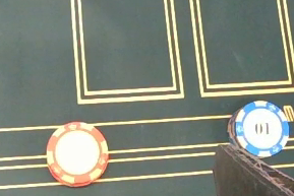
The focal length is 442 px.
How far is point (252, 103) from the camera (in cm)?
31.4
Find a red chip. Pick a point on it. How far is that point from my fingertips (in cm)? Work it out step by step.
Where the fingertips would meet: at (83, 152), depth ≈ 14.9 cm
Red chip: at (77, 153), depth ≈ 27.9 cm
Forward = object depth - fingertip depth = 27.9 - 14.9 = 13.0 cm
Right of the fingertips ≈ -0.8 cm
Down from the fingertips ≈ 1.6 cm
Total distance = √(forward² + right² + down²) = √(13.0² + (-0.8)² + 1.6²) = 13.1 cm
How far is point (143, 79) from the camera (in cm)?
32.6
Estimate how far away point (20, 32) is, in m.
0.322
